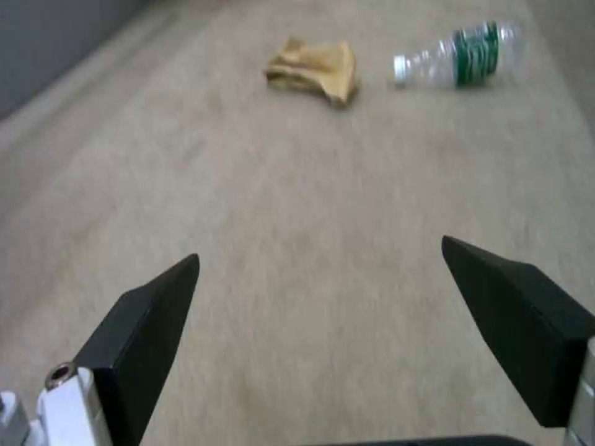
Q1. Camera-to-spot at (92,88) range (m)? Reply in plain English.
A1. 0.730 m.

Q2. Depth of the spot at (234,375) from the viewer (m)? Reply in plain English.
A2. Looks like 0.268 m.

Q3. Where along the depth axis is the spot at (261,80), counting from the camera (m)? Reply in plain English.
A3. Somewhere near 0.611 m.

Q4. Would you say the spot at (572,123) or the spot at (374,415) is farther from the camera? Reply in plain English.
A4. The spot at (572,123) lies farther out.

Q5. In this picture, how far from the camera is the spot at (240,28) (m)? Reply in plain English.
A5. The camera is 0.821 m from the spot at (240,28).

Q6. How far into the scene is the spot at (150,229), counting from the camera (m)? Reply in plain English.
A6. I'd say 0.398 m.

